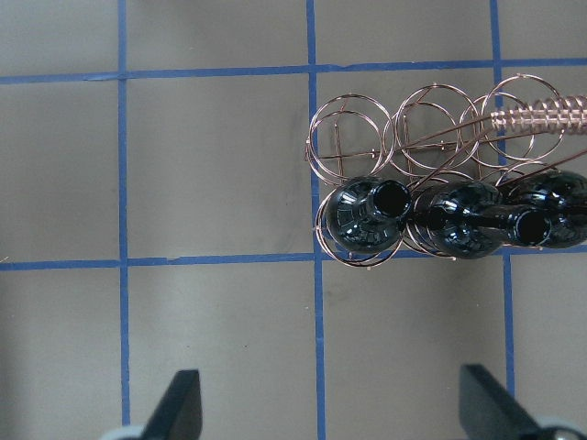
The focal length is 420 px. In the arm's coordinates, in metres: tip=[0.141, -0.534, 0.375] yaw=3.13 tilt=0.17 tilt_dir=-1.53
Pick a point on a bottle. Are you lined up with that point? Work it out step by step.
Bottle: pixel (368, 210)
Spot straight below the gripper: (309, 289)
Gap right in the image: about 0.037 m
Gap up in the image: about 0.075 m
Image right, in the arm's axes = (cos(yaw), sin(yaw)) = (cos(3.13), sin(3.13)) = (-1.000, 0.012)
Image up, in the arm's axes = (-sin(yaw), cos(yaw)) = (-0.012, -1.000)
Move = gap right * image right + gap up * image up = 0.037 * (-1.000, 0.012) + 0.075 * (-0.012, -1.000) = (-0.038, -0.075) m
New position = tip + move = (0.141, -0.534) + (-0.038, -0.075) = (0.103, -0.609) m
Distance to move = sqrt((-0.038)^2 + (-0.075)^2) = 0.084 m
Lined up (within 0.02 m)? 0.084 >= 0.02, so no
